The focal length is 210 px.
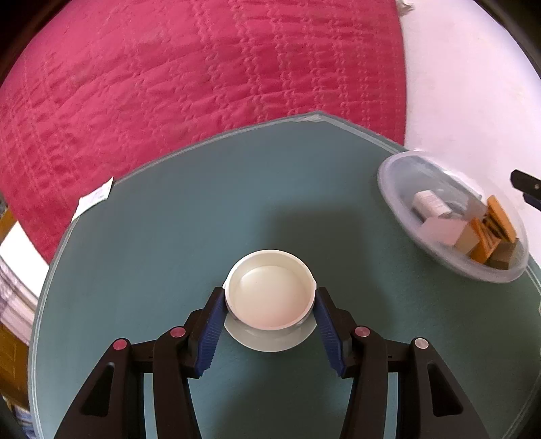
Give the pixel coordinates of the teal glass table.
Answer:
(168, 236)

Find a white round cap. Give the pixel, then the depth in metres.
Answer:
(271, 294), 0.114 metres

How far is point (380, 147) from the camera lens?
0.33m

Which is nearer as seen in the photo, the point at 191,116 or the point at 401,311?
the point at 401,311

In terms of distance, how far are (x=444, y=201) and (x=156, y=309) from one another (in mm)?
362

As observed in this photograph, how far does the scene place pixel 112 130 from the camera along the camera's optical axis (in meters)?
0.39

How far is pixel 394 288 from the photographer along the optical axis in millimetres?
150

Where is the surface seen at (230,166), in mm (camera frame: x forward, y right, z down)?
(346, -73, -127)

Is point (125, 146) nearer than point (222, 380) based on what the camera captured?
No

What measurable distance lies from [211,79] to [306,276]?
57.0 cm

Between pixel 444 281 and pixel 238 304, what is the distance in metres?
0.18

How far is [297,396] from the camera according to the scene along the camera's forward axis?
0.11m

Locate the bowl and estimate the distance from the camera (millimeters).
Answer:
(398,168), 230 millimeters

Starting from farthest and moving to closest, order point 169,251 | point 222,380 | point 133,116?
point 133,116 > point 169,251 > point 222,380

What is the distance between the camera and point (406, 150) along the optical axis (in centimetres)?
31.5

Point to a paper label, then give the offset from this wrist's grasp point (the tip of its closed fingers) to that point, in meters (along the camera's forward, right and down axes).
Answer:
[93,199], offset (0.265, -0.471, -0.140)

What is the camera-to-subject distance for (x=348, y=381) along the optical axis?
110 millimetres

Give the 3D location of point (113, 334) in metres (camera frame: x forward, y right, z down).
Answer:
(0.153, -0.164, 0.099)

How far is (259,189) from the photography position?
0.912 ft

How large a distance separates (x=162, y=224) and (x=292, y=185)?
188mm

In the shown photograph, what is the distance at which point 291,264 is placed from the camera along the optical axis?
0.12 m
